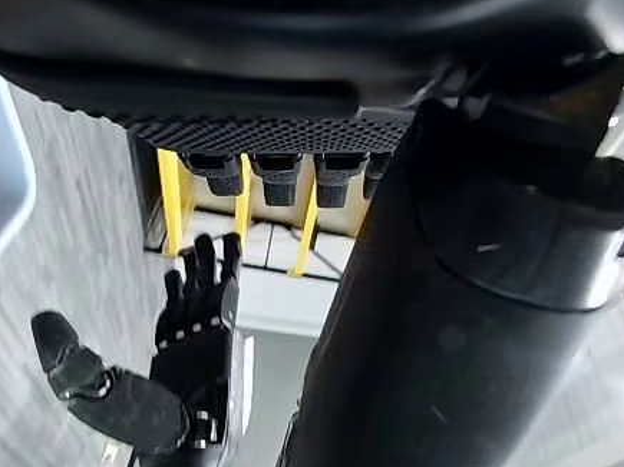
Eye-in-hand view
Camera distance of the surface at 263,125? Use cm. Answer: 7.8 centimeters
how far away is the surface at 544,261 from the camera in this shot
Use cm. Answer: 6.5 centimeters
How much distance lies between the surface at 263,125 and the surface at 419,354, point to point? Use cm. Answer: 4.8 centimeters
What's the straight distance from the surface at 336,85 over to the surface at 511,258? Use cm. Answer: 3.7 centimeters
Find the depth of the surface at 336,85. Use cm. Answer: 6.1 centimeters
